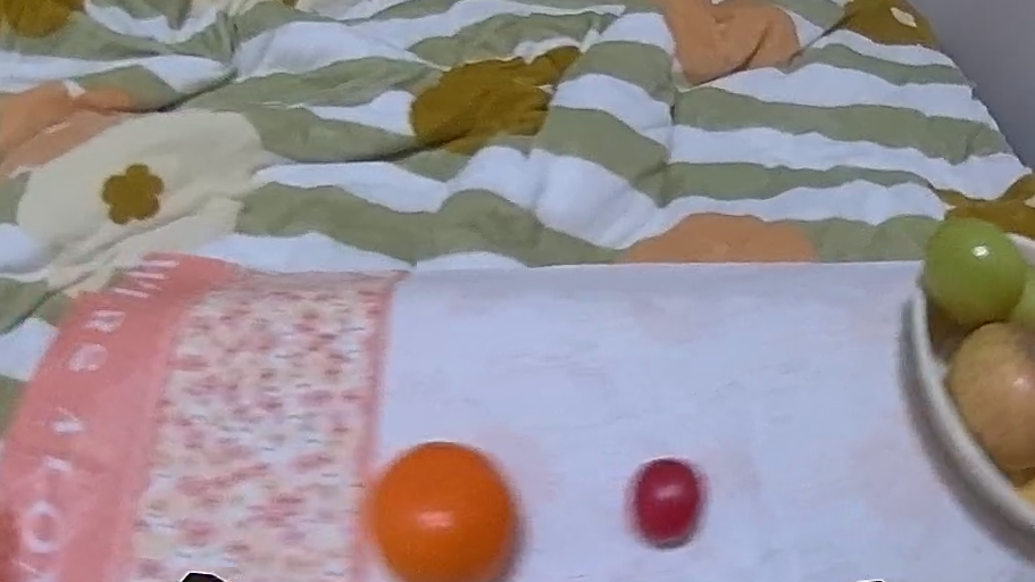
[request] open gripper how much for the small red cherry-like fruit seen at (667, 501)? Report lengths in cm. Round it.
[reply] About 3 cm across.
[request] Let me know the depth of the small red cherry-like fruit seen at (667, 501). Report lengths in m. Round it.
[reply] 0.27 m or so.
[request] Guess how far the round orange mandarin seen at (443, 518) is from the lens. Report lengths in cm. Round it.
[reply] Approximately 24 cm.
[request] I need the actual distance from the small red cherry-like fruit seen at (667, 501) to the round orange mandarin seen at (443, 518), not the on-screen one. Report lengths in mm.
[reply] I get 88 mm.
